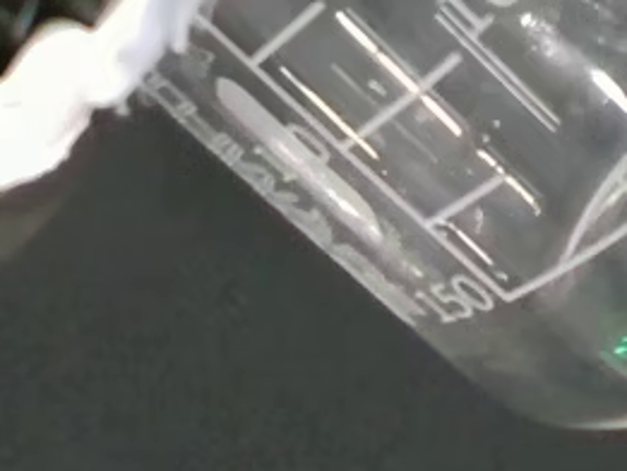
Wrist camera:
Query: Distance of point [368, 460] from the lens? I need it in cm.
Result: 29.2 cm
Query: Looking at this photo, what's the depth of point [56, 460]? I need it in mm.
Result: 262 mm
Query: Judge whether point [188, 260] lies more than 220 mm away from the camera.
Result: yep
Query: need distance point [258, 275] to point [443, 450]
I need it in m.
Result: 0.054 m
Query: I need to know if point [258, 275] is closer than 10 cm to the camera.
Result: nope
